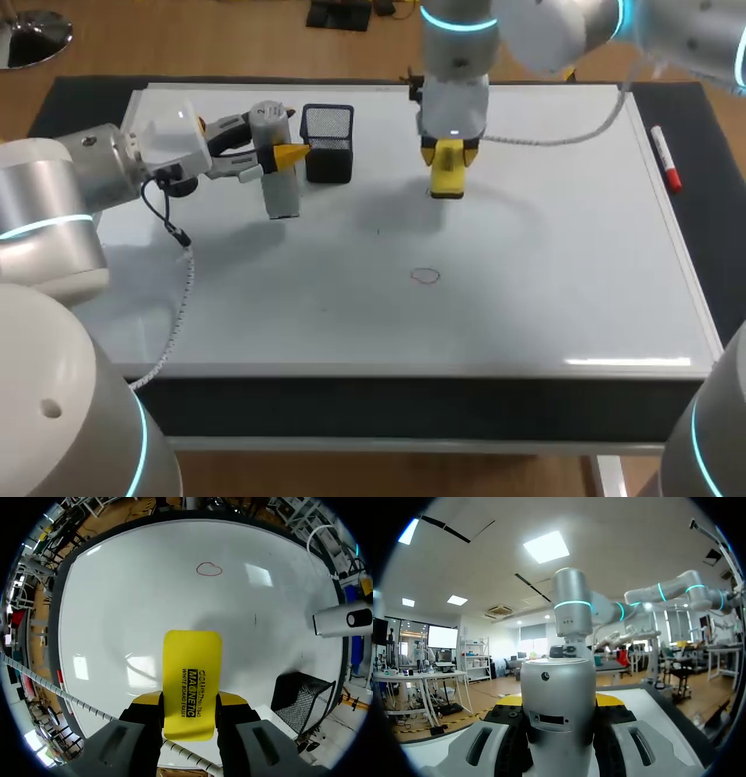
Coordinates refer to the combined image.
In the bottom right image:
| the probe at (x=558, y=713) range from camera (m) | 0.06 |
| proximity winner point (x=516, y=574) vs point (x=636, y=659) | point (x=516, y=574) |
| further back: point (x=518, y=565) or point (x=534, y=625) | point (x=534, y=625) |
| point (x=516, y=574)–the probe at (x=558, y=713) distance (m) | 2.73 |
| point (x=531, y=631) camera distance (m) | 5.39 |
